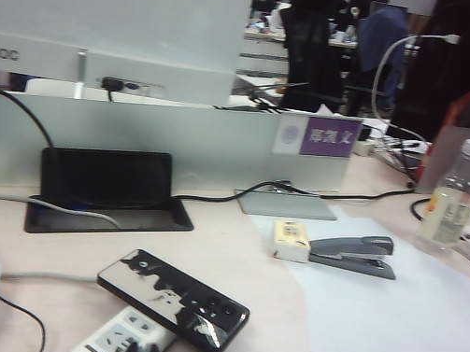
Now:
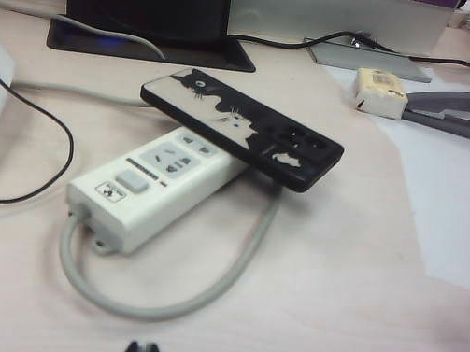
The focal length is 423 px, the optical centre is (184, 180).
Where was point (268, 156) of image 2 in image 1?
[191, 329]
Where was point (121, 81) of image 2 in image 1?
[84, 257]
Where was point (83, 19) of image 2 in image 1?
[53, 199]
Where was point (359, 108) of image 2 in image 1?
[275, 256]
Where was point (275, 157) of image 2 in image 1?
[196, 329]
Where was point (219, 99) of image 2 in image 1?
[157, 277]
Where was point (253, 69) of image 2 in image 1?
[192, 228]
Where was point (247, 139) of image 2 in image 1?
[176, 315]
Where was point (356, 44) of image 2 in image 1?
[277, 190]
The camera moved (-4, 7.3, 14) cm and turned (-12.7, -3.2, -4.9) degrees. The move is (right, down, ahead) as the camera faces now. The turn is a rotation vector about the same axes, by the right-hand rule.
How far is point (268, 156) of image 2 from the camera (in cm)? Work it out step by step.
Same point in image 1: (191, 329)
Lens distortion: small
Corrected for the turn = (191, 329) rotated by (12.7, 3.2, 4.9) degrees = (206, 231)
Disparity in y = 231 − 156 = 75 px
Pixels from centre = 231 − 180 = 51 px
Depth = (focal length × move down − pixels from centre × move ahead) / disparity = (423 × 7.3 − 51 × 14) / 75 = (3087.9 − 714) / 75 = 2373.9 / 75 = 31.7 cm
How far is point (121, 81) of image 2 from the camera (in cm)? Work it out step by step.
Same point in image 1: (84, 257)
Lens distortion: small
Corrected for the turn = (84, 257) rotated by (12.7, 3.2, 4.9) degrees = (108, 155)
Disparity in y = 155 − 81 = 74 px
Pixels from centre = 155 − 180 = -25 px
Depth = (focal length × move down − pixels from centre × move ahead) / disparity = (423 × 7.3 − (-25) × 14) / 74 = (3087.9 − (-350)) / 74 = 3437.9 / 74 = 46.5 cm
